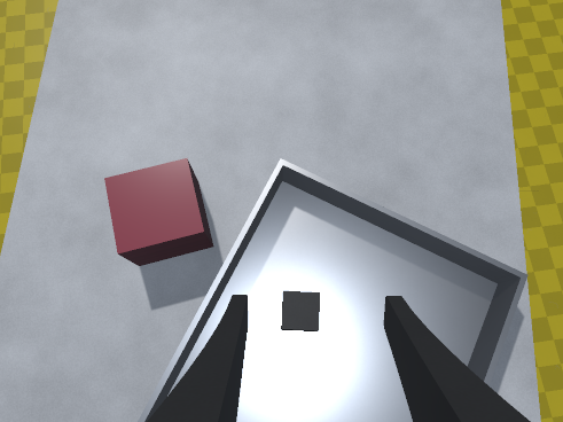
Quick check: how far is the tray located at <349, 364> from the block located at <300, 311> (mm)?
38 mm
What's the distance from my viewpoint to the block located at <300, 311> (mm)?
215 mm
Which one is closer to the lens, the tray located at <349, 364> or pixel <182, 73>, in this image?
The tray located at <349, 364>
How far does pixel <510, 18> lie from the point of view of this shot (mm)?
286 mm
From the camera, how far is pixel <90, 365> (mm)?
226 mm
What's the distance to pixel <284, 61> from the camera position (mm)?
274 mm
Straight-line distance, pixel <182, 73> to pixel <155, 315> (mm)?
138 mm
Guess how far pixel <155, 315> is from the lens. [mm]
233 mm
